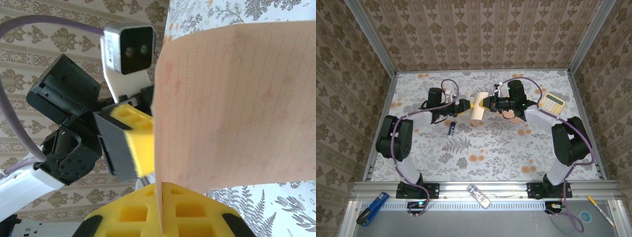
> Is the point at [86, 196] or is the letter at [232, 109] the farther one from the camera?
the point at [86, 196]
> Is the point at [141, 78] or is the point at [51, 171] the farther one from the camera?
the point at [51, 171]
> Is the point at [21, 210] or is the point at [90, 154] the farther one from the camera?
the point at [21, 210]
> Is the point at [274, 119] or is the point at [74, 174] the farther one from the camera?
the point at [74, 174]
